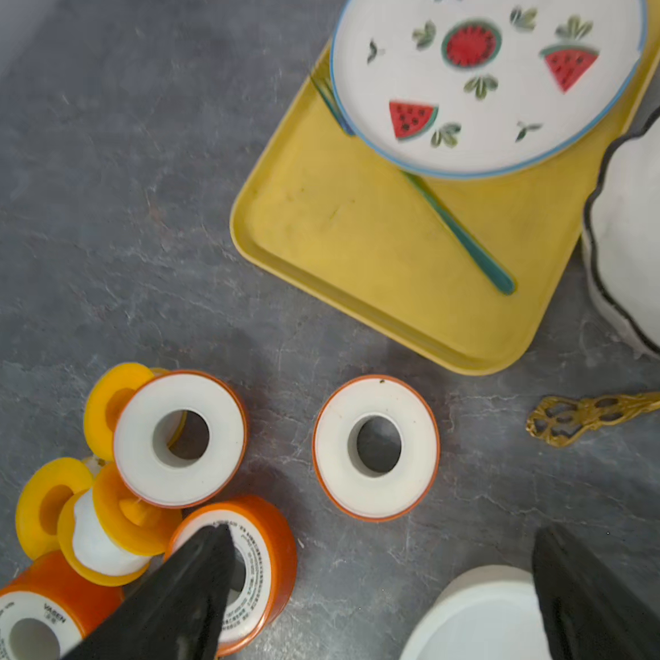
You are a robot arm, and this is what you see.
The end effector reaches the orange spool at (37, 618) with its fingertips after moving 0.189m left, 0.139m down and 0.056m forward.
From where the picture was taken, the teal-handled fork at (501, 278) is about 0.236m away.
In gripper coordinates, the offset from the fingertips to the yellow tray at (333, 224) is 0.036m left, 0.027m up and 0.210m forward.
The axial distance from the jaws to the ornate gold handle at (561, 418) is 0.109m.
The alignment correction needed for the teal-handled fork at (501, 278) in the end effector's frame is 0.072m right and 0.007m up.
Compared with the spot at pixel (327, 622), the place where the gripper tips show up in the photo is higher.
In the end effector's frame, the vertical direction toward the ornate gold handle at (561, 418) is down.
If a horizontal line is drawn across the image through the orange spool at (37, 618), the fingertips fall above it.
